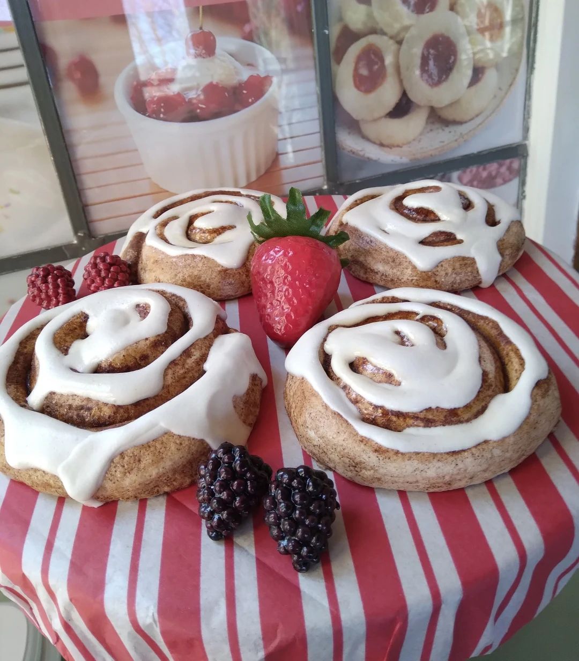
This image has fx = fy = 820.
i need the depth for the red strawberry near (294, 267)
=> About 32.5cm.
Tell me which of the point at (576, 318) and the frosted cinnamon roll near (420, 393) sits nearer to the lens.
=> The frosted cinnamon roll near (420, 393).
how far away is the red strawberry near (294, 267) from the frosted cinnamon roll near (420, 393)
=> About 7.6cm.
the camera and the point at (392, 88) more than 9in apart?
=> Yes.
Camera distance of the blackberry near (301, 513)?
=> About 26.3cm.
